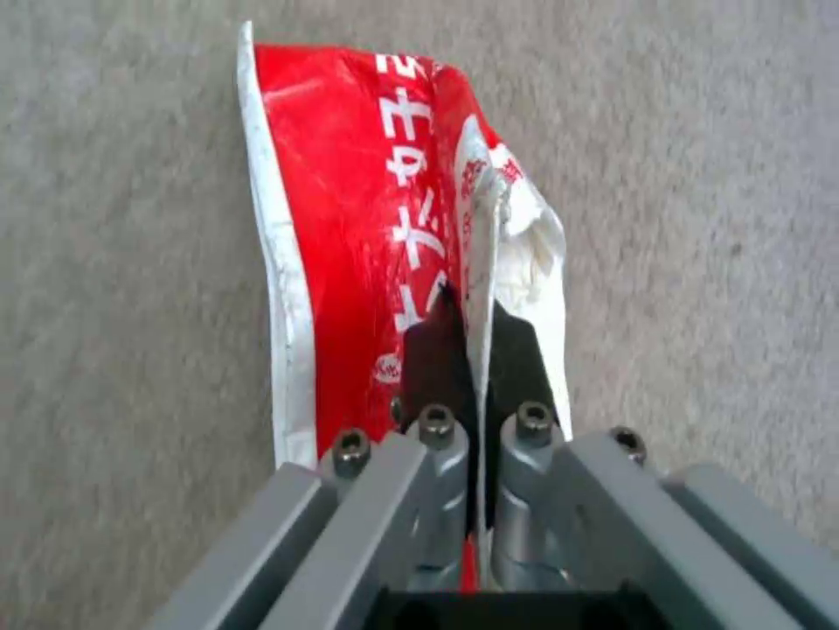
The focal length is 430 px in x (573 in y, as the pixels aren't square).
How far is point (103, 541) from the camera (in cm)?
10.4
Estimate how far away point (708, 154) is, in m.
0.174
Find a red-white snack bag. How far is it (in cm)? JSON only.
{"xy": [389, 193], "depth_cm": 13.3}
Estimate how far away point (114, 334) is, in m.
0.108
